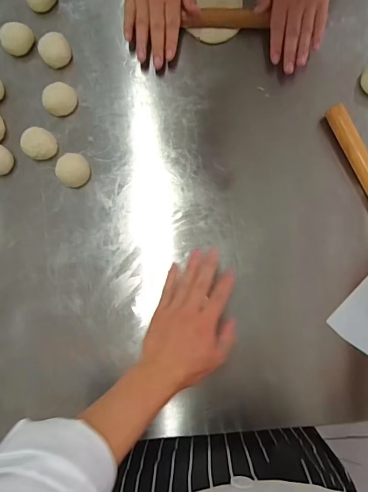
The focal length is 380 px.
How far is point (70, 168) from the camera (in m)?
0.530
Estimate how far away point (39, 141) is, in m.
0.530
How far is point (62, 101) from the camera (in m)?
0.543
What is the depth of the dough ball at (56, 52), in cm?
56.3
